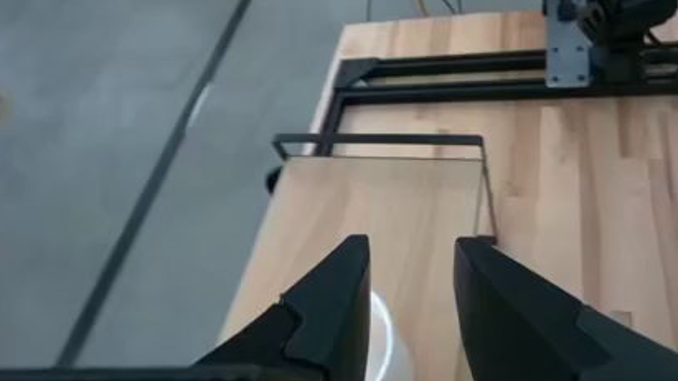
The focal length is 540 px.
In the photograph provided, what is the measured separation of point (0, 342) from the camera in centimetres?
185.1

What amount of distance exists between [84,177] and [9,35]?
165.3 cm

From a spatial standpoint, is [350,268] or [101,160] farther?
[101,160]

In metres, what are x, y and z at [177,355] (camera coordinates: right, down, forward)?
(-0.471, 0.481, 1.607)

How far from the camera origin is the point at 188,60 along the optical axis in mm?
2515

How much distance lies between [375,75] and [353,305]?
0.75 meters

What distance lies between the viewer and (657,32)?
0.70 metres

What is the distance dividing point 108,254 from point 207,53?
106.1 cm

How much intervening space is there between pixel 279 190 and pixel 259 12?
2252mm

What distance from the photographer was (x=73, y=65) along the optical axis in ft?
9.21

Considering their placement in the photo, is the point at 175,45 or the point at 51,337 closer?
the point at 51,337

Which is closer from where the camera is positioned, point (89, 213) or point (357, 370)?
point (357, 370)

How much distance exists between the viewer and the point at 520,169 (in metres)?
0.64

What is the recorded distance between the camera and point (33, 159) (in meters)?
2.41

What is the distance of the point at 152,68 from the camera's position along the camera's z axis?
101.04 inches

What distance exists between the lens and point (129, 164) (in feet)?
7.19

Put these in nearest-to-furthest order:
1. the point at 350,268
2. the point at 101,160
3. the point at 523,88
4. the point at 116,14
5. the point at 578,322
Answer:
the point at 578,322 < the point at 350,268 < the point at 523,88 < the point at 101,160 < the point at 116,14

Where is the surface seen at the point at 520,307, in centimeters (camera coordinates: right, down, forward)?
(2.5, 1.6, 7.2)

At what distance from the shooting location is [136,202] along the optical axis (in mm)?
2048

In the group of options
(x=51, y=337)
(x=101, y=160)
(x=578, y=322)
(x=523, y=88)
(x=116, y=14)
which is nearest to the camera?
(x=578, y=322)

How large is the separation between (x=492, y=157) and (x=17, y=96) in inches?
111.97

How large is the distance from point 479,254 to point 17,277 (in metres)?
2.27

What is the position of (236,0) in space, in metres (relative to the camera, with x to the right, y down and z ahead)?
(-0.521, -0.971, 2.710)
